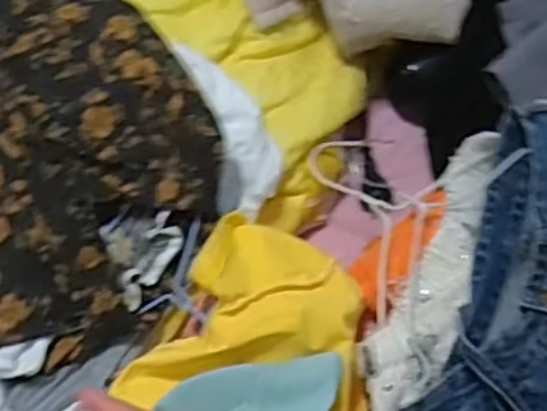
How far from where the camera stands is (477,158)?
73.4cm

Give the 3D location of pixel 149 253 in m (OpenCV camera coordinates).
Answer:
(-0.107, 0.041, 0.687)

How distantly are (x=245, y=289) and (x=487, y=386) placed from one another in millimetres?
205

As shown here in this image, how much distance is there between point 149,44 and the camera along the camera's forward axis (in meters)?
0.730

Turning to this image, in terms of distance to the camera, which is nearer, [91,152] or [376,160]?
[91,152]

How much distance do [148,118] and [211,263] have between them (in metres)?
0.161

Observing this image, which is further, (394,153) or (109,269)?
(394,153)

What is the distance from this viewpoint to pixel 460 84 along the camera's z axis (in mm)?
808

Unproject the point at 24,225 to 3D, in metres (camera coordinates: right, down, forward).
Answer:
(-0.217, 0.017, 0.695)

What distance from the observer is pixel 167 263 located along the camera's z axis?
685 millimetres

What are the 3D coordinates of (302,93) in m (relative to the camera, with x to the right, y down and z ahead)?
(0.029, -0.110, 0.762)

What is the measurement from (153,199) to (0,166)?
149 mm

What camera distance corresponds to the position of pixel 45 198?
70.3 cm

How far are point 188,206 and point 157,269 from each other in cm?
6.1

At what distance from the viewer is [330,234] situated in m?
0.791

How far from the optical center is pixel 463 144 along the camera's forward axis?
752 mm

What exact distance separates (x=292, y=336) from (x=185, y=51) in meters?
0.291

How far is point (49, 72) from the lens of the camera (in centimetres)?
74.3

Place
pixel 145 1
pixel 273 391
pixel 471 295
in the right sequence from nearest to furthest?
1. pixel 273 391
2. pixel 471 295
3. pixel 145 1

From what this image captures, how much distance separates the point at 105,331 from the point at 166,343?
53mm

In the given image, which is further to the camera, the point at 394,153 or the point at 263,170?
the point at 394,153

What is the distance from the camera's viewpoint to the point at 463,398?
0.614 metres

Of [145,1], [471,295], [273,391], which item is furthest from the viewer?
[145,1]
